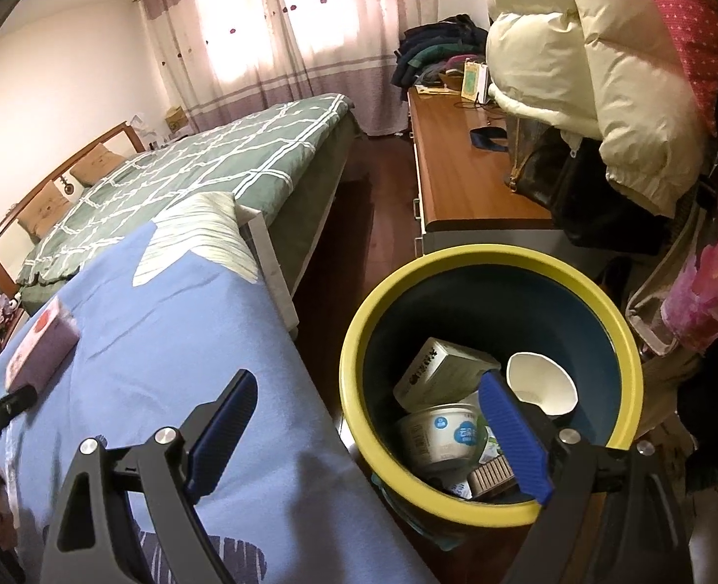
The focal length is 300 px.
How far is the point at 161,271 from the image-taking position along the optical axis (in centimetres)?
24.0

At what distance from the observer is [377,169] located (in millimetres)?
2240

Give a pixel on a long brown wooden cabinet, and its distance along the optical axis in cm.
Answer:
(464,177), 62.9 cm

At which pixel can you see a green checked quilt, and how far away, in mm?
[212, 168], 1082 mm

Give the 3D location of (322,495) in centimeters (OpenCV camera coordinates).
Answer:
(-1.7, 9.0, 11.2)

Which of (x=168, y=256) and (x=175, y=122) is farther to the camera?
(x=175, y=122)

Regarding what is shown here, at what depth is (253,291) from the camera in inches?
8.72

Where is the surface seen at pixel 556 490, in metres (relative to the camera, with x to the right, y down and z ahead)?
(0.044, 0.045, 0.046)

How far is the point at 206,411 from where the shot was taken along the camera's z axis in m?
0.080

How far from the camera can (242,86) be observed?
92.64 inches

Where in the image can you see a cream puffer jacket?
(607,69)

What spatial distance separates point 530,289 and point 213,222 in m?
0.323

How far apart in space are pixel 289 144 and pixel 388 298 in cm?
101.4

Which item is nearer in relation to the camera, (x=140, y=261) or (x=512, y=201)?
(x=140, y=261)

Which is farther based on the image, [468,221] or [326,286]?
[326,286]

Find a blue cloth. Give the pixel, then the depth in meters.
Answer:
[183,326], 0.193 meters

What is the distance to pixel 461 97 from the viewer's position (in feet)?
4.176

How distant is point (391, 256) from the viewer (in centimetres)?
151.5

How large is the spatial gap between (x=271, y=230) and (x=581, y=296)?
2.538ft

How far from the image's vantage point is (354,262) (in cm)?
153.4

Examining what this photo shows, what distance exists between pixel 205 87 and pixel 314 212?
2588 mm
